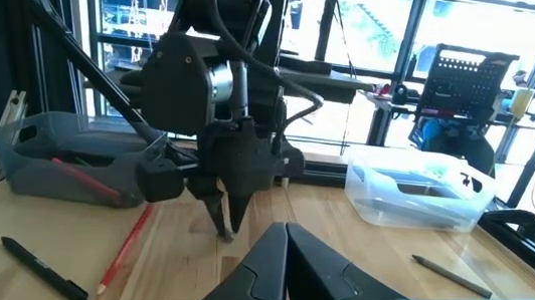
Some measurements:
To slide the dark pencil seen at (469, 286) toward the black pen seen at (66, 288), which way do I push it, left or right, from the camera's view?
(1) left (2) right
1
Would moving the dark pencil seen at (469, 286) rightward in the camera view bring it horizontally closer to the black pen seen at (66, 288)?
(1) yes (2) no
2
